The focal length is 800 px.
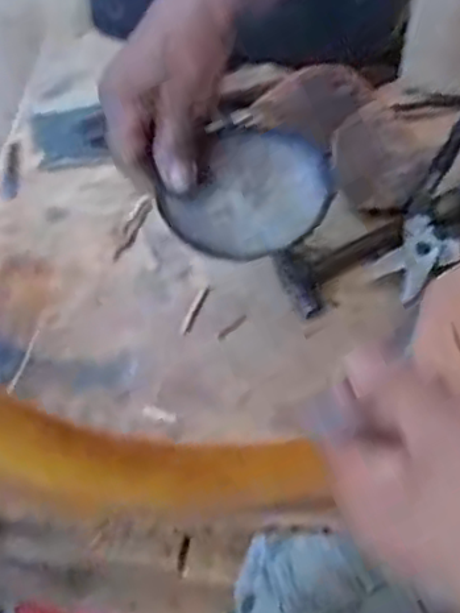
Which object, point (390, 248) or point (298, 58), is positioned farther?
point (298, 58)

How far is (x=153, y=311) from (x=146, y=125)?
0.151m

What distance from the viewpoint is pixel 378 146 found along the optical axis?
61.5cm

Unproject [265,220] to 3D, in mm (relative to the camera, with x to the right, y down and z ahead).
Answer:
(21, -50, 463)

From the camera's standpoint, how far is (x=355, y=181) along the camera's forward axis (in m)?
0.587

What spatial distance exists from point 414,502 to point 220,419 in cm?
25.5

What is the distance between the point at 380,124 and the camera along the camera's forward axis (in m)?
0.628

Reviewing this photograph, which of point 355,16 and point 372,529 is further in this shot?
point 355,16

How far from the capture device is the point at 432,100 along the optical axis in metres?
0.653

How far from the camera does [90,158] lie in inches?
24.61

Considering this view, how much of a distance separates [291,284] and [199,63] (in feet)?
0.597

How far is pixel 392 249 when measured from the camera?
1.872ft

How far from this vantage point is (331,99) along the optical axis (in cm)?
63.4

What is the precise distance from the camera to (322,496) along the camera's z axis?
352mm

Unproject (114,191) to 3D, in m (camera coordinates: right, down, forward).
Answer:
(-0.087, -0.087, 0.606)

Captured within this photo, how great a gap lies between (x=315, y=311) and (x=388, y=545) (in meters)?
0.298

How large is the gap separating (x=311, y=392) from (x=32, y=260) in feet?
0.730

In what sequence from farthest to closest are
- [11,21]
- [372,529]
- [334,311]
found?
1. [11,21]
2. [334,311]
3. [372,529]

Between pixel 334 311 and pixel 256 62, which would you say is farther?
pixel 256 62

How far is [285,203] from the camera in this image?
18.38 inches

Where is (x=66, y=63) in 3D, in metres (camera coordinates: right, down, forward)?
(-0.137, -0.205, 0.672)

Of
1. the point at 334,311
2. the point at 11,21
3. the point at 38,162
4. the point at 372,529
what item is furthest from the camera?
the point at 11,21

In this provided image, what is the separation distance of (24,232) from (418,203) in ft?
0.946
